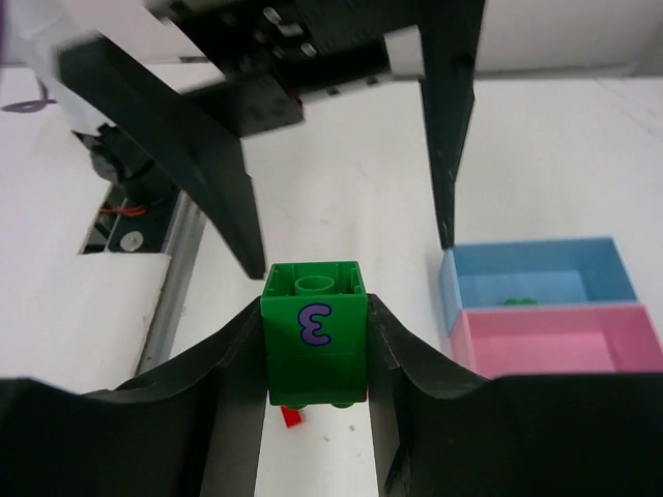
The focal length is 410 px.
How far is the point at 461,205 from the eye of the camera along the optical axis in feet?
1.74

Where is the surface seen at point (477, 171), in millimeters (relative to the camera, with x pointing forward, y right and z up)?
(558, 196, 110)

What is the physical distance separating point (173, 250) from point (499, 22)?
62.9cm

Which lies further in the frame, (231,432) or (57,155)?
(57,155)

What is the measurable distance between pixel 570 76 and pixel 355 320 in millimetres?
826

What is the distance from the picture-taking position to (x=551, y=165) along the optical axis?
55.4cm

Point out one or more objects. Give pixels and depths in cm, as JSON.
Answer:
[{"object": "green brick", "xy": [314, 311], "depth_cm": 12.5}]

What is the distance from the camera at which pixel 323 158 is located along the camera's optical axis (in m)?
0.59

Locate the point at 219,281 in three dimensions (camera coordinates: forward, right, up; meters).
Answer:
(0.501, -0.140, -0.036)

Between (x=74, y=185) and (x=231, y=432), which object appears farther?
(x=74, y=185)

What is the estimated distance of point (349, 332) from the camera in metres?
0.13

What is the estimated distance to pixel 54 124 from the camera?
2.221 feet

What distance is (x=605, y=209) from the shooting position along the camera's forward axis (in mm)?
511

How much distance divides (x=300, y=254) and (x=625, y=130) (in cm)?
49.3

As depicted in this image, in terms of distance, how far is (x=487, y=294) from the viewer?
1.514ft

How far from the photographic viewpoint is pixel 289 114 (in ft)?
0.66

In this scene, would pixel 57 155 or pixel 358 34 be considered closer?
pixel 358 34

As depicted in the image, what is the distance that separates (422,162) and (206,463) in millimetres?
552
